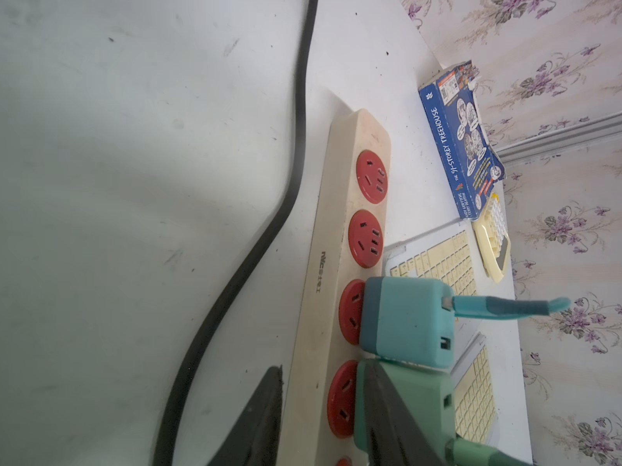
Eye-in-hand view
Tell me whether pixel (465, 303) is closer to the camera than pixel (596, 386). True or false?
Answer:
true
Which one is deeper in the image, pixel (44, 253) or pixel (226, 244)?
Answer:
pixel (226, 244)
More than 50 centimetres between the camera and pixel (426, 153)? True or false?
Answer:
false
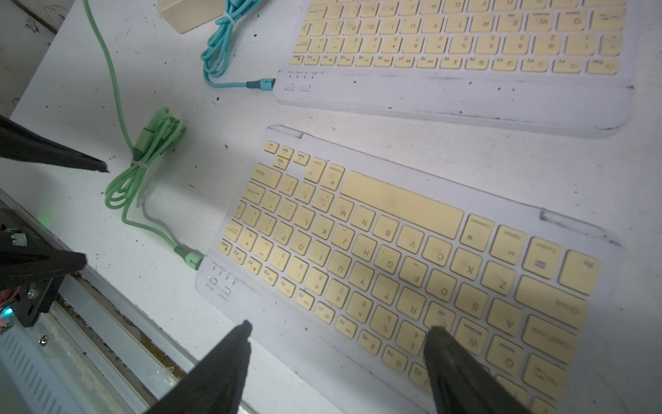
Tell me whether pixel (257, 103) is closer to the camera than pixel (602, 173). True or false?
Answer:
false
Which one is deeper in the image, pixel (466, 140) or pixel (468, 377)?
Answer:
pixel (466, 140)
More than 40 centimetres between the camera and pixel (311, 366)? True or false?
Answer:
false
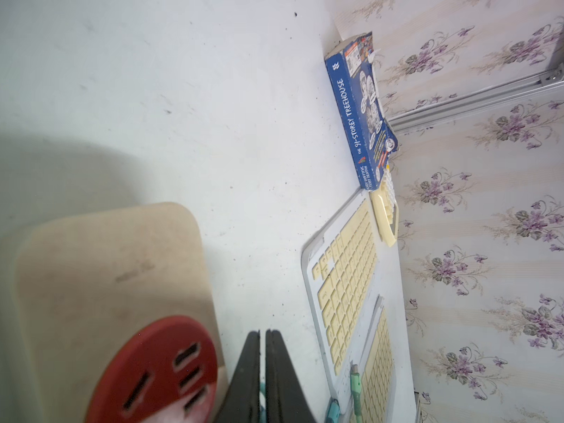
Tell me whether pixel (125, 26) is closer to the camera than pixel (14, 226). True or false?
Answer:
false
Which one is deeper in the image, pixel (430, 360) or pixel (83, 179)?
Answer:
pixel (430, 360)
More than 20 centimetres between the camera and pixel (73, 104)? True or false?
Answer:
false
